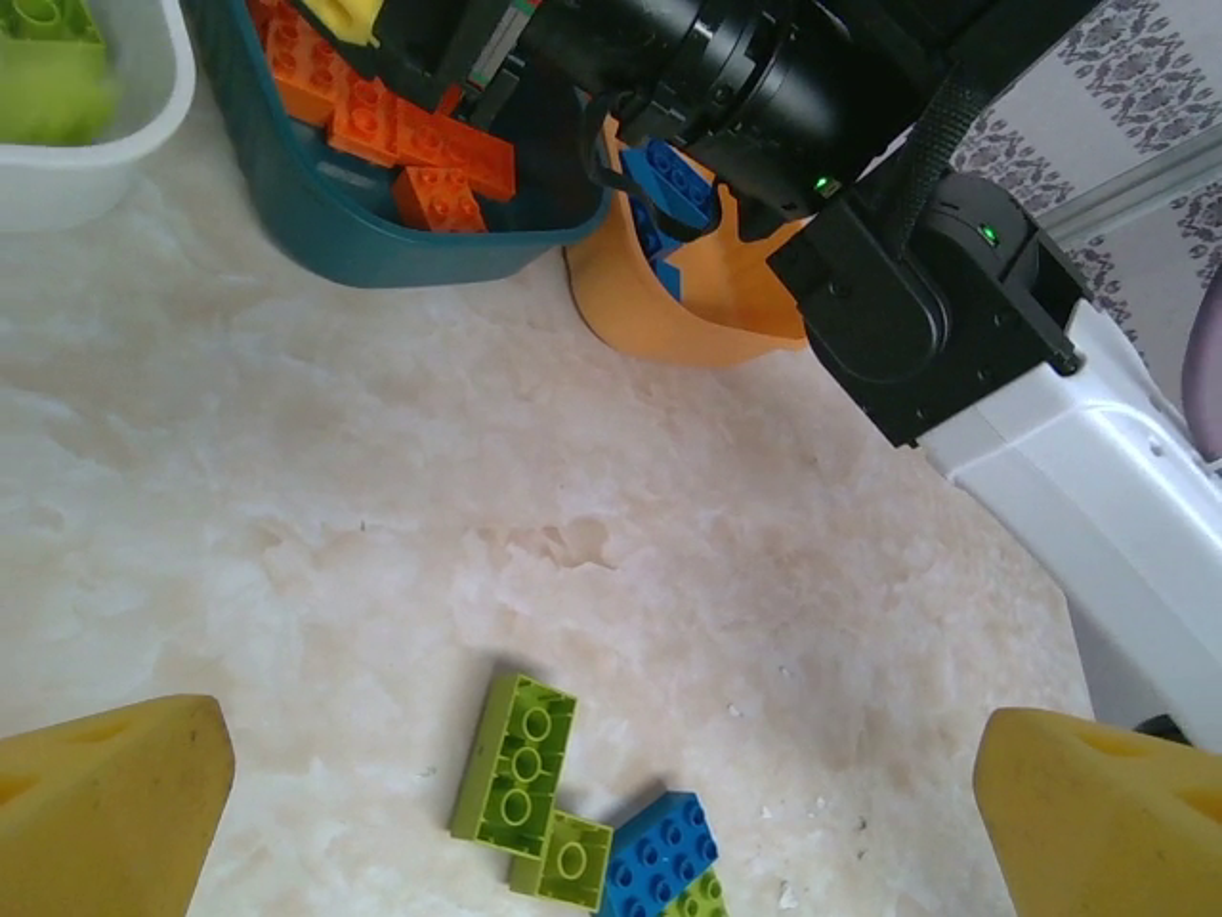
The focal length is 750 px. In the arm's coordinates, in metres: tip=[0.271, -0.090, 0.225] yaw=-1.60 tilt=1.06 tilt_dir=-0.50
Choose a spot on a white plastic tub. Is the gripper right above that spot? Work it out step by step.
White plastic tub: at (52, 186)
Spot straight below the gripper: (193, 780)
Offset right in the image ≈ -0.087 m
Offset up in the image ≈ 0.162 m
Image right, in the arm's axes = (cos(yaw), sin(yaw)) = (cos(-1.60), sin(-1.60)) = (-0.029, -1.000)
Image up, in the arm's axes = (-sin(yaw), cos(yaw)) = (1.000, -0.029)
Move = offset right × image right + offset up × image up = -0.087 × (-0.029, -1.000) + 0.162 × (1.000, -0.029) = (0.165, 0.082) m
Goal = tip + move = (0.271, -0.090) + (0.165, 0.082) = (0.436, -0.008) m
Distance to move = √(0.165² + 0.082²) = 0.184 m
Lined up (within 0.02 m)? 0.184 ≥ 0.02, so no
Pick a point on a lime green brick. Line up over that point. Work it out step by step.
Lime green brick: at (506, 793)
Spot straight below the gripper: (193, 780)
Offset right in the image ≈ 0.107 m
Offset up in the image ≈ -0.002 m
Image right, in the arm's axes = (cos(yaw), sin(yaw)) = (cos(-1.60), sin(-1.60)) = (-0.029, -1.000)
Image up, in the arm's axes = (-sin(yaw), cos(yaw)) = (1.000, -0.029)
Move = offset right × image right + offset up × image up = 0.107 × (-0.029, -1.000) + (-0.002) × (1.000, -0.029) = (-0.005, -0.107) m
Goal = tip + move = (0.271, -0.090) + (-0.005, -0.107) = (0.266, -0.197) m
Distance to move = √((-0.005)² + (-0.107)²) = 0.107 m
Lined up before the move (within 0.02 m)? 0.107 ≥ 0.02, so no
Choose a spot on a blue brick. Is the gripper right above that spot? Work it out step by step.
Blue brick: at (663, 849)
Spot straight below the gripper: (193, 780)
Offset right in the image ≈ 0.190 m
Offset up in the image ≈ -0.022 m
Image right, in the arm's axes = (cos(yaw), sin(yaw)) = (cos(-1.60), sin(-1.60)) = (-0.029, -1.000)
Image up, in the arm's axes = (-sin(yaw), cos(yaw)) = (1.000, -0.029)
Move = offset right × image right + offset up × image up = 0.190 × (-0.029, -1.000) + (-0.022) × (1.000, -0.029) = (-0.028, -0.189) m
Goal = tip + move = (0.271, -0.090) + (-0.028, -0.189) = (0.243, -0.279) m
Distance to move = √((-0.028)² + (-0.189)²) = 0.191 m
Lined up (within 0.02 m)? 0.191 ≥ 0.02, so no
